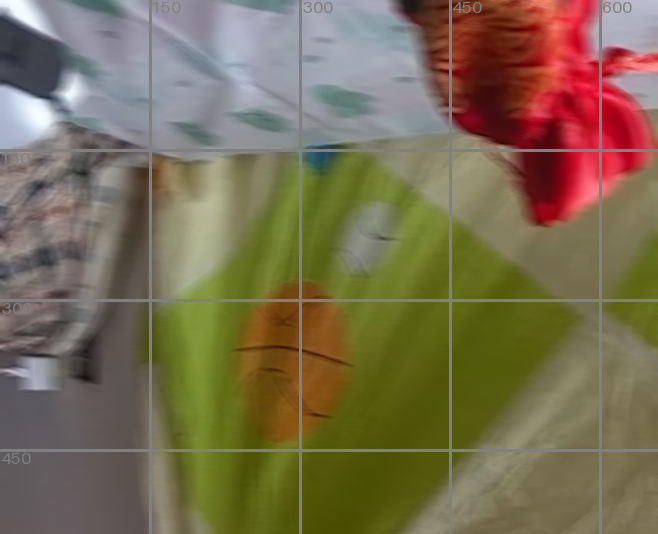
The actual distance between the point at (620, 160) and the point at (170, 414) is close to 596 millimeters.
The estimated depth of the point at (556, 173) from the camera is 123 millimeters.
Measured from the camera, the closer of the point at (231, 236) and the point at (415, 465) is the point at (415, 465).
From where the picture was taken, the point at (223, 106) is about 489 millimeters away.
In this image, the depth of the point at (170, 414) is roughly 625 millimeters.
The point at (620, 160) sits 123 millimeters from the camera.
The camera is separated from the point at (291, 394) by 562 millimeters.
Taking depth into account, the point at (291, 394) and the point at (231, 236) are 184 millimeters apart.
